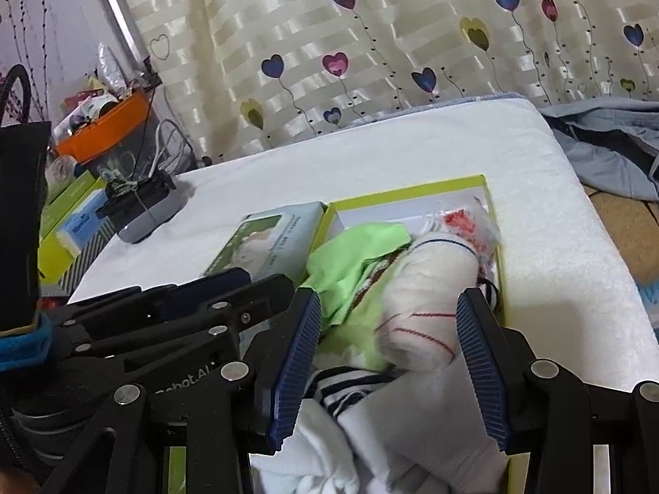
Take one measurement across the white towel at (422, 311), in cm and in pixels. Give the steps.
True size ≈ 7.8 cm
Edge pixels: (407, 369), (445, 233)
Size in the image = √((445 - 407)² + (369 - 233)²) = 141 px
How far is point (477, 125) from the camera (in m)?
0.468
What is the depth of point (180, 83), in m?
0.642
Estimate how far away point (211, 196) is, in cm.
56.2
